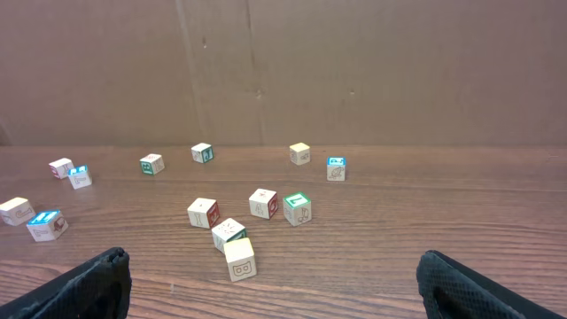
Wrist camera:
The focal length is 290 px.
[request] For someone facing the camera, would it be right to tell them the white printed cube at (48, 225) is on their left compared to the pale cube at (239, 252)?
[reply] No.
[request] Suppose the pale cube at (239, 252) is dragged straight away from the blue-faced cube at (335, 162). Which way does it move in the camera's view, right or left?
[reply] Left.
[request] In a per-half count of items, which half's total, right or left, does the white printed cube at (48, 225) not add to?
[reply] Right.
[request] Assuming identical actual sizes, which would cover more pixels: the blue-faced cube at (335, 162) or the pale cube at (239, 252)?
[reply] The pale cube.
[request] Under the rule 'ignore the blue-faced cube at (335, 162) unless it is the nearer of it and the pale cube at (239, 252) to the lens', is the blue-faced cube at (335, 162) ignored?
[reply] Yes.
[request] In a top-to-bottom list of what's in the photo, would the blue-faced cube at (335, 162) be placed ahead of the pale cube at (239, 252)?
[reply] Yes.
